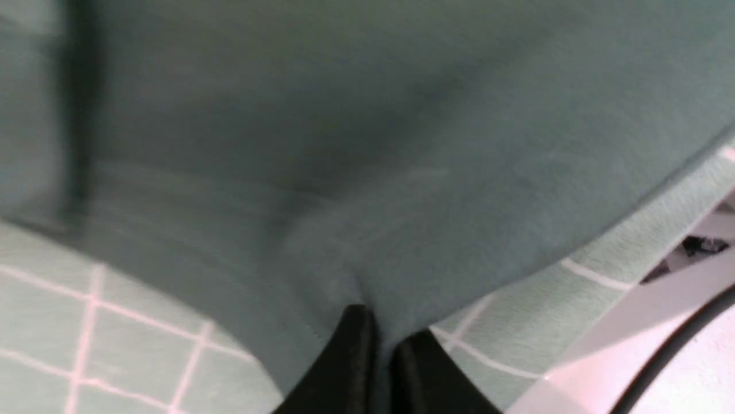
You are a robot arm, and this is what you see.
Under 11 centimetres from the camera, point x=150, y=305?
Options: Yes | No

No

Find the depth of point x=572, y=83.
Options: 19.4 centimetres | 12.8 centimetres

12.8 centimetres

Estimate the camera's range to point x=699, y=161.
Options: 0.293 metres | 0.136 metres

0.136 metres

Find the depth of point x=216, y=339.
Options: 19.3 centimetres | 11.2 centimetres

19.3 centimetres

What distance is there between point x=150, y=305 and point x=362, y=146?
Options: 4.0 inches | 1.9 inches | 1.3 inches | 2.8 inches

4.0 inches

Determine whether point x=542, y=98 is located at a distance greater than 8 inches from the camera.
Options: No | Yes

No

